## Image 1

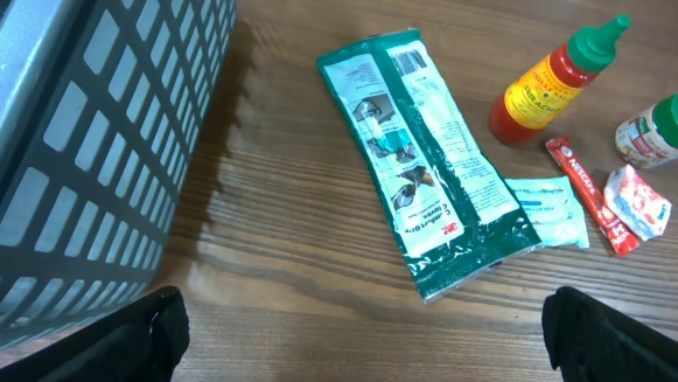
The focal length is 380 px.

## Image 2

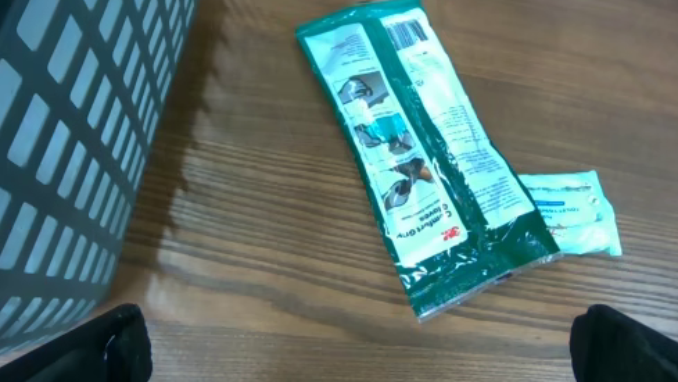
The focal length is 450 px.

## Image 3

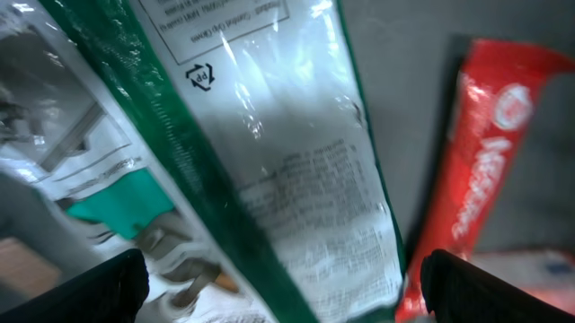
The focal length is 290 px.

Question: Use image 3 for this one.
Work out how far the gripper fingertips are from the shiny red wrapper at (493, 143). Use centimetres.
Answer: Approx. 9 centimeters.

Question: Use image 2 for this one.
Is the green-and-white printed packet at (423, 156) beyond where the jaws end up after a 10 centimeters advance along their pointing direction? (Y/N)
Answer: Y.

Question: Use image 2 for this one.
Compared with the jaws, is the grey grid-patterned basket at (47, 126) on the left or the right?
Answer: Left.

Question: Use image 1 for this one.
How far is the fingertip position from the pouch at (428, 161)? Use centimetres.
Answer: Approx. 32 centimeters.

